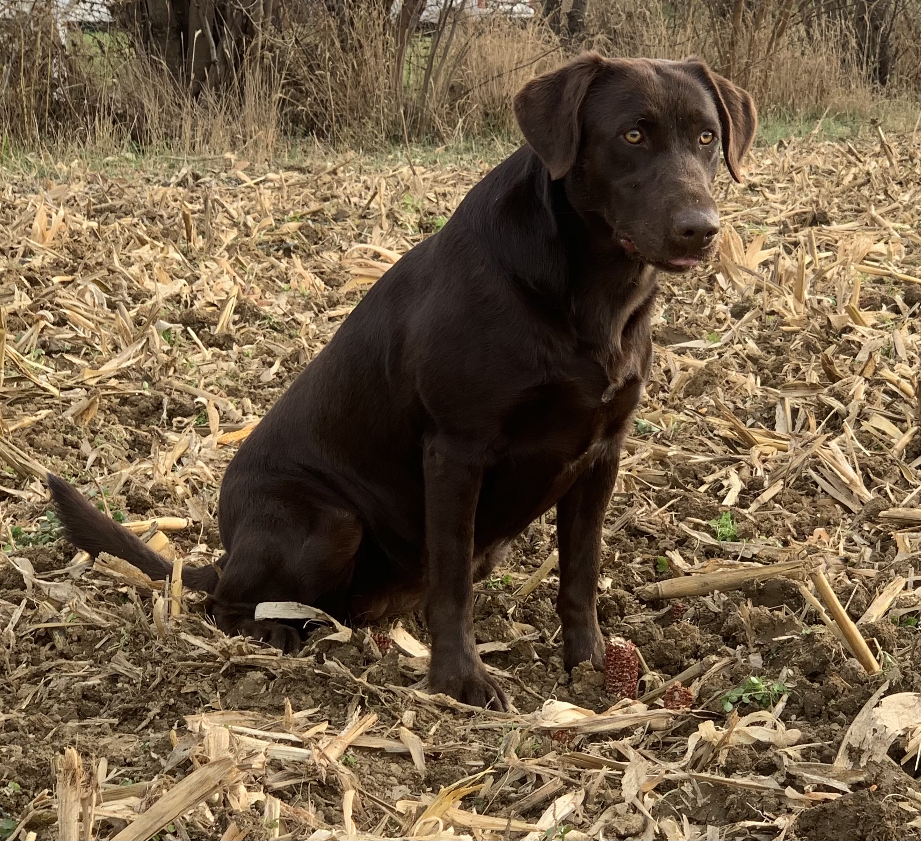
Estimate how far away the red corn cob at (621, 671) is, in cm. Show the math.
Opposite edges: (620, 636), (620, 698)
Real size ~ 17.2 cm
Size in the image = 698 - 636 = 62 px
Focal length ~ 1100 px
Distance = focal length * real size / size in the image = 1100 * 17.2 / 62 = 305.2 cm
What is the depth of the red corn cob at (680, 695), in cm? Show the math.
Opposite edges: (662, 697), (694, 697)
Real size ~ 8.5 cm
Size in the image = 694 - 662 = 32 px
Distance = focal length * real size / size in the image = 1100 * 8.5 / 32 = 292.2 cm
